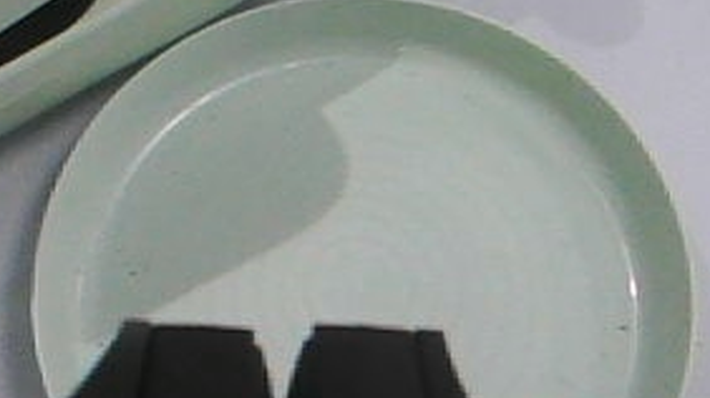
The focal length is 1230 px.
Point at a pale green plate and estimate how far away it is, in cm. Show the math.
Pixel: (341, 159)
Edges: (74, 153), (691, 329)
Span in the image = √((691 - 74)² + (329 - 153)²) = 642 px
Actual span ≈ 18.2 cm
Depth = focal length · actual span / span in the image = 1230 · 18.2 / 642 = 34.9 cm
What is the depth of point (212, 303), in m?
0.357
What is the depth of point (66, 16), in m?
0.341
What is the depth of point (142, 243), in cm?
36.5
